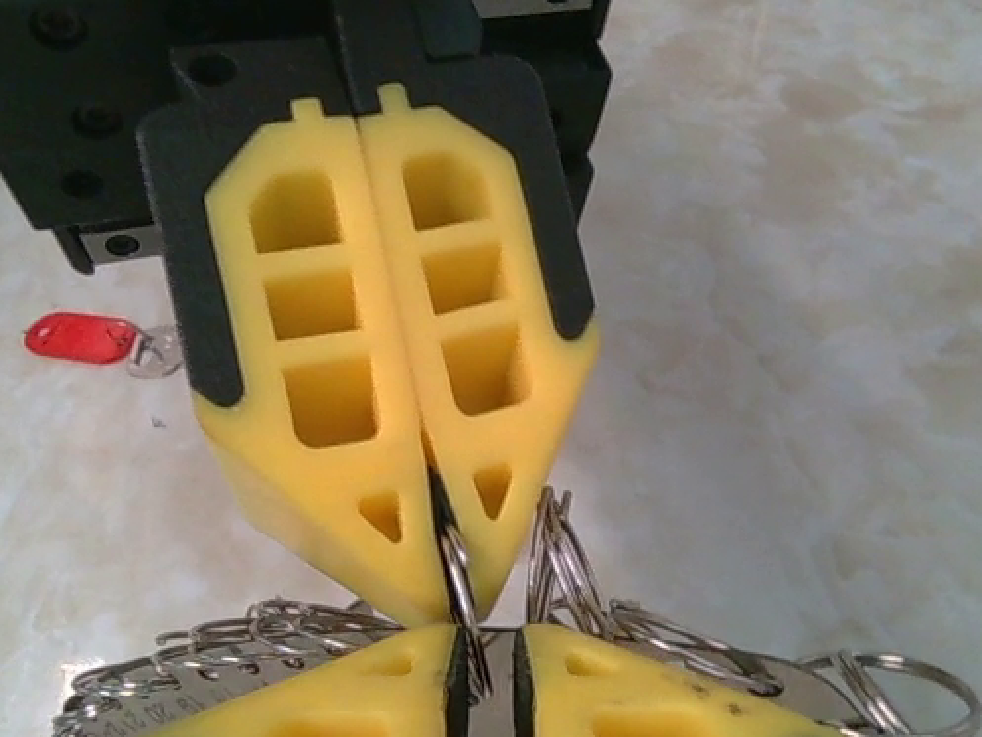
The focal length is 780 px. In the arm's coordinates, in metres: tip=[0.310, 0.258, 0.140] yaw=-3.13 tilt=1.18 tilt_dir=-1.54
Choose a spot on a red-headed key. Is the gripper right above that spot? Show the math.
Red-headed key: pixel (81, 338)
Spot straight below the gripper: below the picture
Error right in the picture ≈ -0.171 m
Error up in the picture ≈ 0.182 m
Picture right, in the arm's axes = (cos(yaw), sin(yaw)) = (cos(-3.13), sin(-3.13)) = (-1.000, -0.012)
Picture up, in the arm's axes = (-sin(yaw), cos(yaw)) = (0.012, -1.000)
Move = error right × picture right + error up × picture up = -0.171 × (-1.000, -0.012) + 0.182 × (0.012, -1.000) = (0.173, -0.180) m
Target = tip + move = (0.310, 0.258) + (0.173, -0.180) = (0.483, 0.078) m
Length of the move = √(0.173² + (-0.180)²) = 0.250 m
Lined up (within 0.02 m)? 0.250 ≥ 0.02, so no
